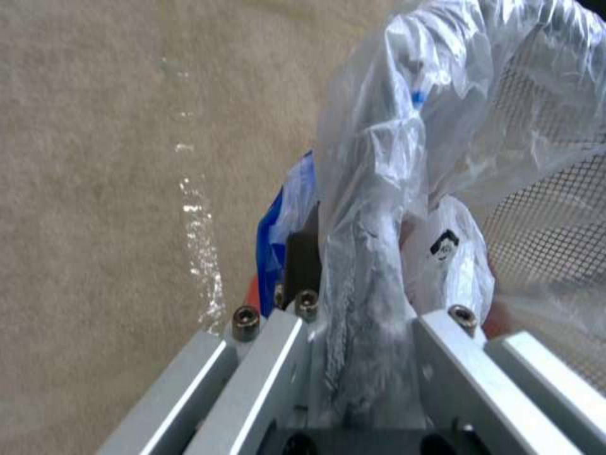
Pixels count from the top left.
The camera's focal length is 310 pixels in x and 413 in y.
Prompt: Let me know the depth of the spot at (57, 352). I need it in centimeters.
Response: Maybe 35.2 centimeters.

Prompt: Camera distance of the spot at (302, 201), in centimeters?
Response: Roughly 13.6 centimeters from the viewpoint.

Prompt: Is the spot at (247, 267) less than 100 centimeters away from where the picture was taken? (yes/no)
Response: Yes.

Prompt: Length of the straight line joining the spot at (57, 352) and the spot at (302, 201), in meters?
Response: Somewhere around 0.375 meters.

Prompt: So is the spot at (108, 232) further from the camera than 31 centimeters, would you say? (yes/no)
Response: Yes.

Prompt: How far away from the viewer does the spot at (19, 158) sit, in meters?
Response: The camera is 0.406 meters from the spot at (19, 158).

